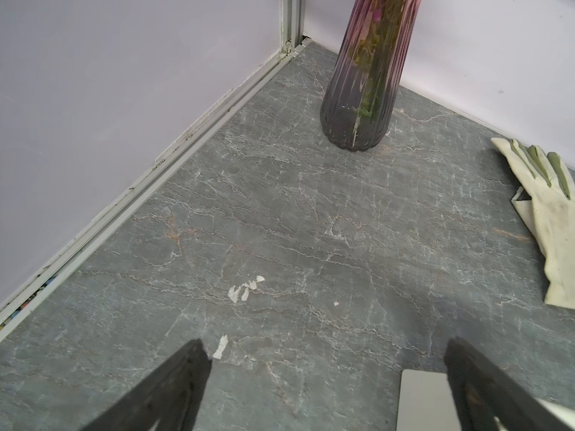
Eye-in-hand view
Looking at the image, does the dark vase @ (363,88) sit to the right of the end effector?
yes
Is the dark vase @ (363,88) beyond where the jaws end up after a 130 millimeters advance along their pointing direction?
yes
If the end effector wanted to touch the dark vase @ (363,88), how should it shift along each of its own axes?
right: 51 millimeters / up: 82 millimeters / forward: 268 millimeters
